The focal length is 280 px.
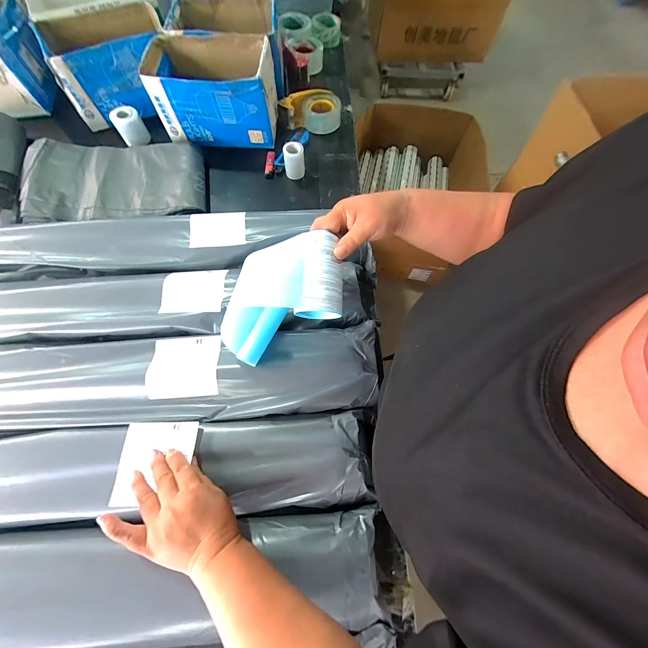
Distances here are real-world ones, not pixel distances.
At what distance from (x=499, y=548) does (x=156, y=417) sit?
416mm

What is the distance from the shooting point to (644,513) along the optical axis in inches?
4.39

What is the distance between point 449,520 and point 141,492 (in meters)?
0.344

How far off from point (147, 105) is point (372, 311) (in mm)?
855

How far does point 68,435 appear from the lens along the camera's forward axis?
38.8 centimetres

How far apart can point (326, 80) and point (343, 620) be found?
4.323 feet

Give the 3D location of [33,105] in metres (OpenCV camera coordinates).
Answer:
(-0.818, -0.615, 0.776)

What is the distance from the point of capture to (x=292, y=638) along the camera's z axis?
242 mm

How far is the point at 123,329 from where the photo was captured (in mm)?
436

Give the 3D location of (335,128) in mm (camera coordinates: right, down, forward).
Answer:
(32, -547, 770)

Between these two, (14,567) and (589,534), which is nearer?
(589,534)

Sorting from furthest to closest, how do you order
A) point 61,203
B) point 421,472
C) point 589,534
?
1. point 61,203
2. point 421,472
3. point 589,534

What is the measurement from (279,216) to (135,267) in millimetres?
279

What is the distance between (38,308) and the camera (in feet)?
1.454

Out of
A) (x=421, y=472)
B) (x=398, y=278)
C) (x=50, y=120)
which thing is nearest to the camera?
(x=421, y=472)

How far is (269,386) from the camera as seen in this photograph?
0.414 meters

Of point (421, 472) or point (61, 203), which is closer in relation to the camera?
point (421, 472)

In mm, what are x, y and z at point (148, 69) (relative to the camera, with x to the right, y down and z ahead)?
(-394, -571, 618)

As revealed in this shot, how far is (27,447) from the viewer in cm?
38.4

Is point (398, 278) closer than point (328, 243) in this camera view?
No

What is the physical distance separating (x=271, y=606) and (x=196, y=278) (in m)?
0.449

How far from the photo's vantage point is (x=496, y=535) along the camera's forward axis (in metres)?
0.153

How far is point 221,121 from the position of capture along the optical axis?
693mm
